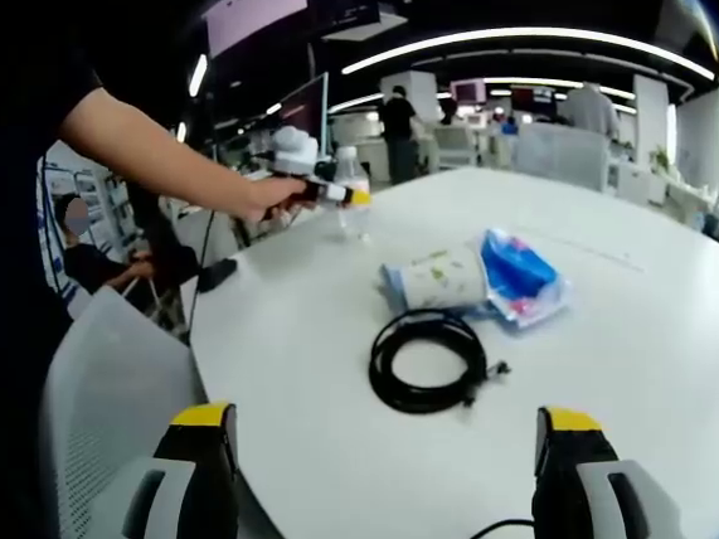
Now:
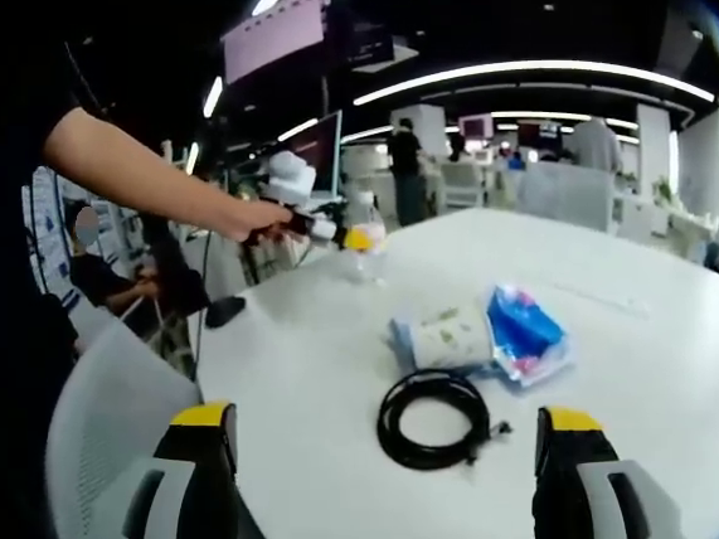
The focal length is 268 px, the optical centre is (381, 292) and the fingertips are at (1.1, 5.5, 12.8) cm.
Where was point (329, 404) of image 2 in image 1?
[320, 352]
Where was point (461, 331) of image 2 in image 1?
[452, 268]
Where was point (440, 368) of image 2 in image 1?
[431, 308]
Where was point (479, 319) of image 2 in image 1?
[472, 259]
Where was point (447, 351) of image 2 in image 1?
[438, 290]
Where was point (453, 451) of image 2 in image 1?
[450, 393]
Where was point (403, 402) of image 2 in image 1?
[395, 345]
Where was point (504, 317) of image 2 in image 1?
[498, 260]
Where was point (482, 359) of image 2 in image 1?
[476, 299]
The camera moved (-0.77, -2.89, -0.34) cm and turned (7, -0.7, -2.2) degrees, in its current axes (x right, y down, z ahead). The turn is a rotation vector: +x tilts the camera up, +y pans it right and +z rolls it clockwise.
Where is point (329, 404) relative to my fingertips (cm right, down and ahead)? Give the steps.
Match in image 1: (320, 352)
Lens distortion: too large to triangulate
Estimated depth: about 27.2 cm
Right of the camera: about -5.8 cm
Down from the camera: about 12.4 cm
Offset = (right, down, depth) - fingertips = (-5.8, 12.4, 27.2) - (1.1, 5.5, 12.8) = (-6.9, 6.9, 14.4) cm
Between the fingers? no
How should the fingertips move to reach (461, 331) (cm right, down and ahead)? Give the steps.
Match in image 1: (452, 268)
Lens distortion: too large to triangulate
Estimated depth: about 25.9 cm
Right of the camera: about 8.0 cm
Down from the camera: about 4.0 cm
Offset = (right, down, depth) - fingertips = (8.0, 4.0, 25.9) - (1.1, 5.5, 12.8) = (6.9, -1.5, 13.1) cm
Between the fingers? no
